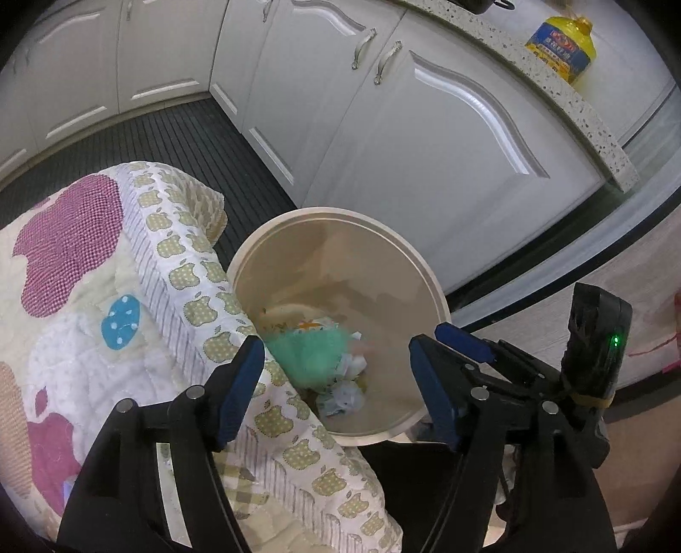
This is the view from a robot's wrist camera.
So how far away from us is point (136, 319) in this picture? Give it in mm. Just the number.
125
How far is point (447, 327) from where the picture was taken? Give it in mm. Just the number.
216
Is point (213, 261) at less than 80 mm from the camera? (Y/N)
N
